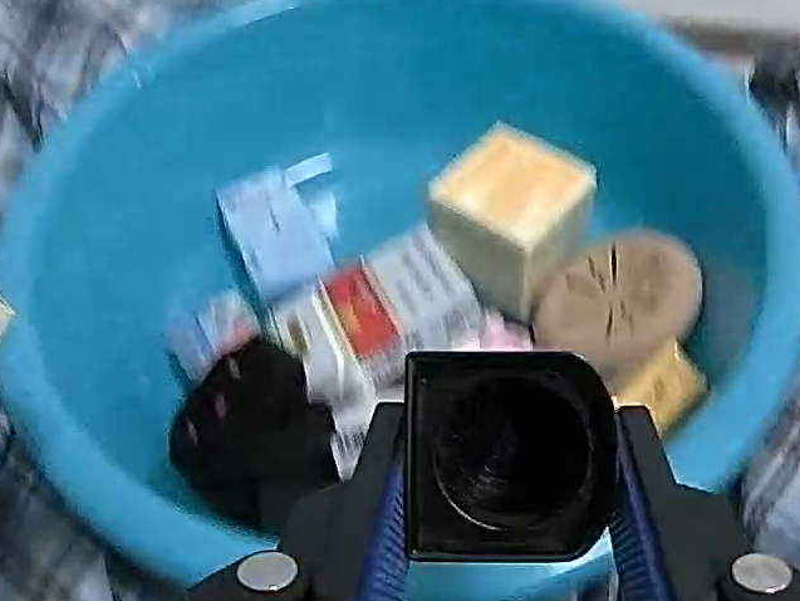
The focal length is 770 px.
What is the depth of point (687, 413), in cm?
25.6
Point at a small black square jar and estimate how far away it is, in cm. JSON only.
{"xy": [506, 458], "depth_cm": 11.6}
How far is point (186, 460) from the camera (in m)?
0.265
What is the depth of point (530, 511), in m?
0.111
